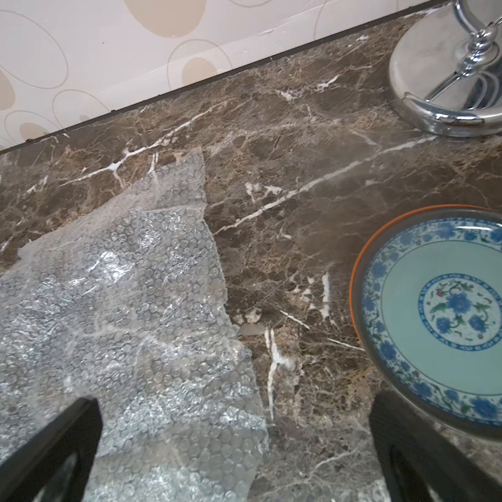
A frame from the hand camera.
Query: Which way should you move, and how far in each direction, so you point directly at the chrome round-based stand at column 477, row 73?
Result: Right 0.225 m / up 0.107 m
Query: Operator check: the round grey-rimmed dinner plate at column 477, row 321 left or right of TCP?
Result: Right
Query: how far till the fingertips are even with the round grey-rimmed dinner plate at column 477, row 321
Result: 0.099 m
